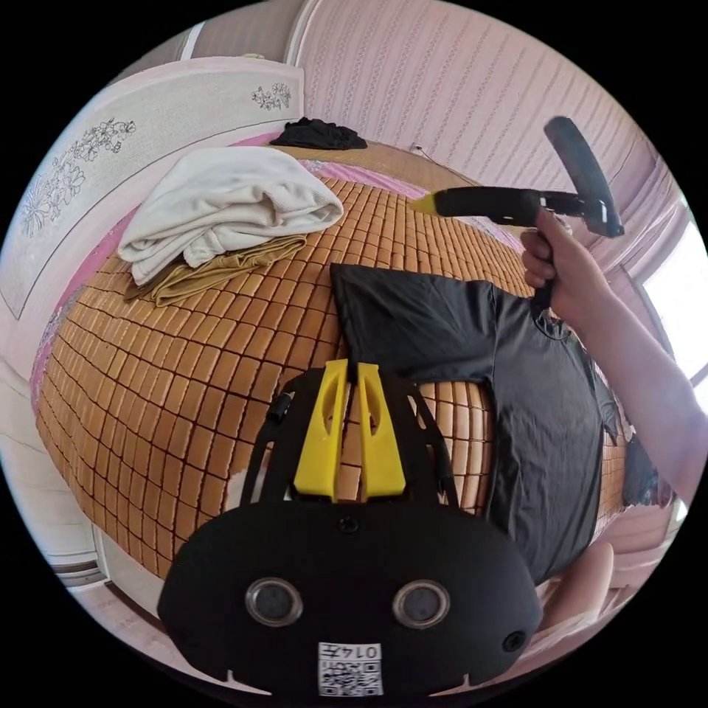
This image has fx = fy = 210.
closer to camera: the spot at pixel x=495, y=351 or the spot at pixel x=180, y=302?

spot at pixel x=180, y=302

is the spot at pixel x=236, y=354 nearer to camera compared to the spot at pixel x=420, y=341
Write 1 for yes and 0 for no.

1

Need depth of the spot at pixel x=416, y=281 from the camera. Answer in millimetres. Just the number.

327

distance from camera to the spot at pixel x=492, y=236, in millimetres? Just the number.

561

